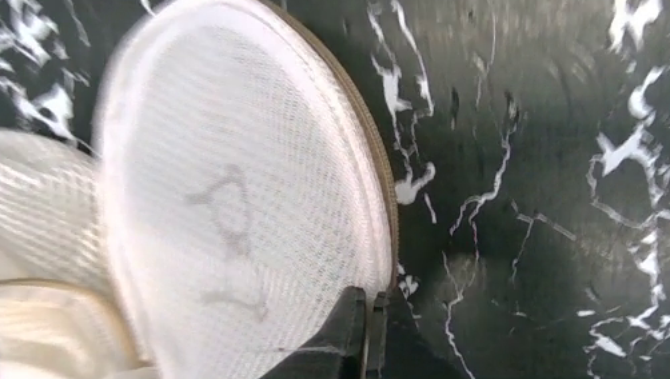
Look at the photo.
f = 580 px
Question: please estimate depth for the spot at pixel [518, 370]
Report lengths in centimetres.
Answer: 22.9 centimetres, roughly.

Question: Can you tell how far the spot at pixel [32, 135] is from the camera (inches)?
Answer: 10.8 inches from the camera.

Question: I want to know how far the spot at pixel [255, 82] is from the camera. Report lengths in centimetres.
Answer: The camera is 17.6 centimetres from the spot at pixel [255, 82].

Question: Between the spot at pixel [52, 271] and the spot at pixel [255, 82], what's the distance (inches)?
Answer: Approximately 5.6 inches.

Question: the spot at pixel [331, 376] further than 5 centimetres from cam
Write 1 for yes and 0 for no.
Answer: 1

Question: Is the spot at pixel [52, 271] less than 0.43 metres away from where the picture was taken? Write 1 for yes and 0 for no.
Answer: 1

